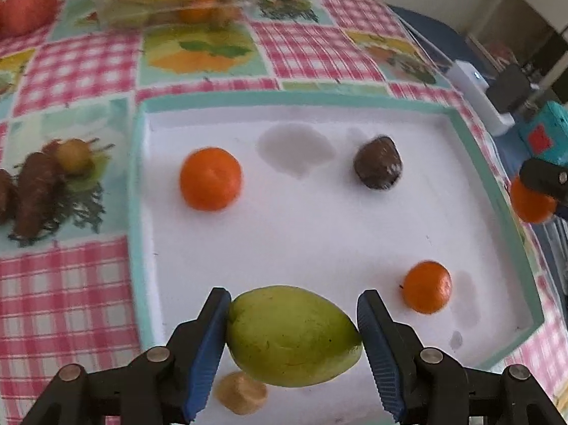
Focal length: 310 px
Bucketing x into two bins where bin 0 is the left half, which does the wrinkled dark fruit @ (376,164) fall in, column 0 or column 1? Column 1.
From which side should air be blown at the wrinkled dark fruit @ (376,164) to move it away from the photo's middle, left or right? Left.
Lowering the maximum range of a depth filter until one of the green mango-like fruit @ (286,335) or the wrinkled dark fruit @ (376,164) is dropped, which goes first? The wrinkled dark fruit.
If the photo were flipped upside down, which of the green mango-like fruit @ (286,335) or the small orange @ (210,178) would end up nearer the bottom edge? The small orange.
